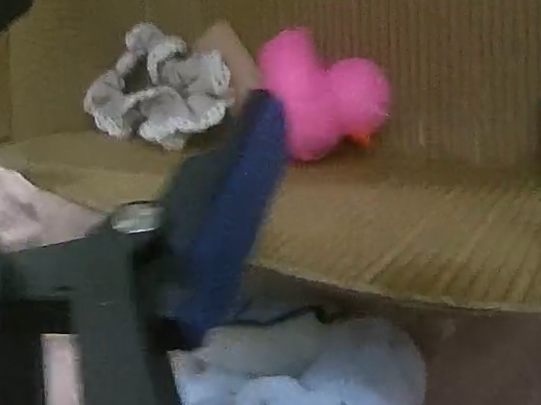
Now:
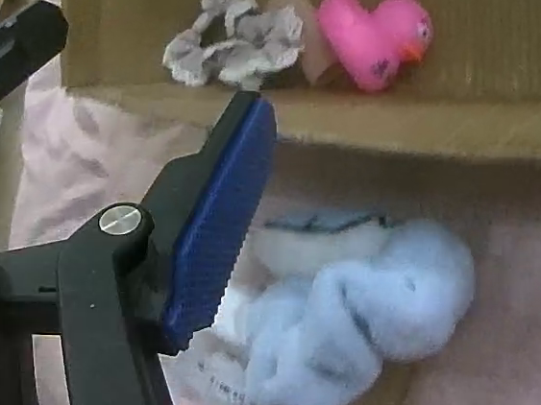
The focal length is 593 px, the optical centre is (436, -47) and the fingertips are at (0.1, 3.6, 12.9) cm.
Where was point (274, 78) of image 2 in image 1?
[198, 138]
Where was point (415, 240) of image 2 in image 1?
[355, 346]
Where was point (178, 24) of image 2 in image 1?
[98, 65]
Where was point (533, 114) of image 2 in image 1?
[494, 210]
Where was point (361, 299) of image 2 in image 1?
out of view
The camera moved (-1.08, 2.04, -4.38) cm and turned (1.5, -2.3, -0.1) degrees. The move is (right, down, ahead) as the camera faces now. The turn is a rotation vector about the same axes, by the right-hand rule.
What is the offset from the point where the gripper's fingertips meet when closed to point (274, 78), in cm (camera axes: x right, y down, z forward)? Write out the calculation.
Match in image 1: (198, 138)
Lens distortion: too large to triangulate
Depth ≈ 26.7 cm
Right of the camera ≈ -7.6 cm
Down from the camera ≈ 5.9 cm
Offset = (right, down, depth) − fingertips = (-7.6, 5.9, 26.7) − (0.1, 3.6, 12.9) = (-7.7, 2.3, 13.8) cm
Between the fingers? no
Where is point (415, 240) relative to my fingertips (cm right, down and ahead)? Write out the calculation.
Match in image 1: (355, 346)
Lens distortion: too large to triangulate
Depth ≈ 18.0 cm
Right of the camera ≈ -0.7 cm
Down from the camera ≈ 9.5 cm
Offset = (right, down, depth) − fingertips = (-0.7, 9.5, 18.0) − (0.1, 3.6, 12.9) = (-0.8, 5.9, 5.1) cm
Between the fingers? no
